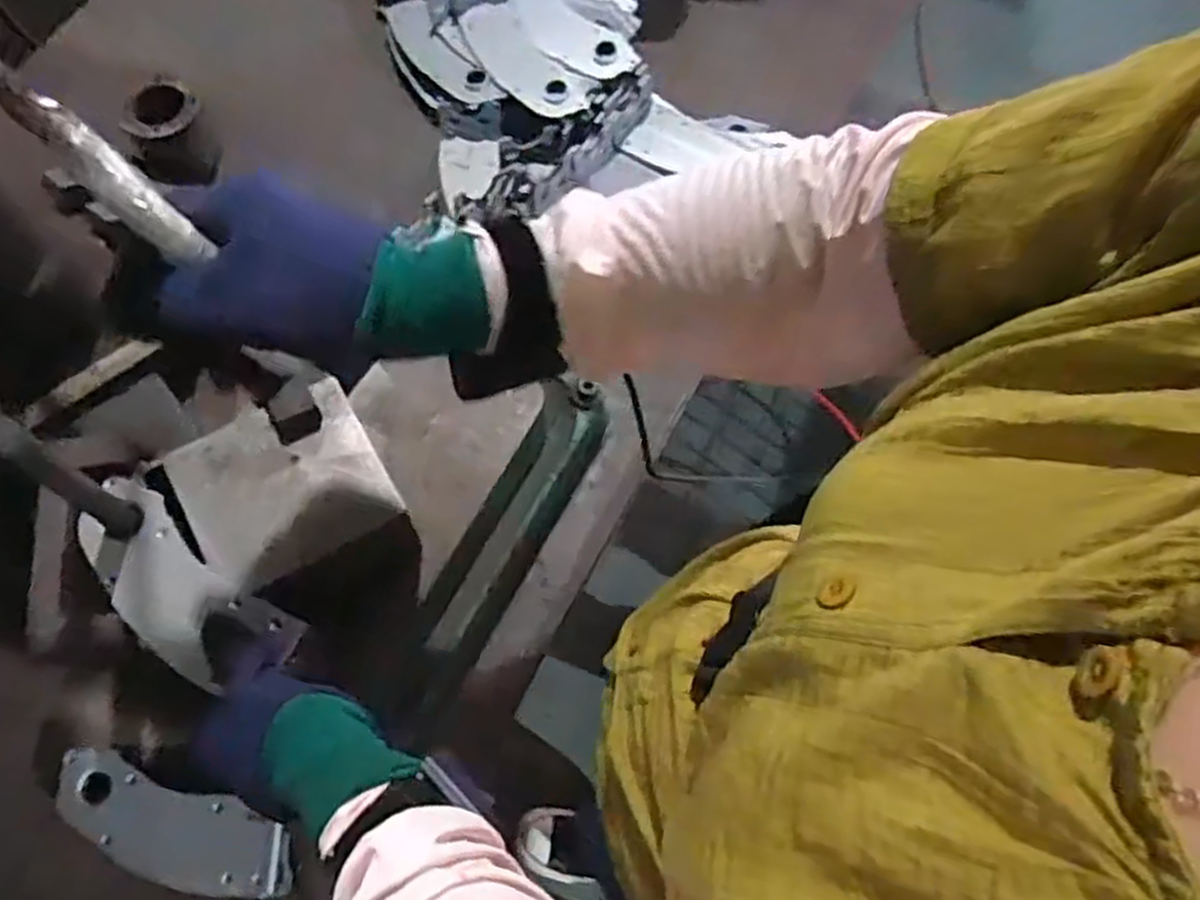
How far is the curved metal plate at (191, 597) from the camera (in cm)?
50.7
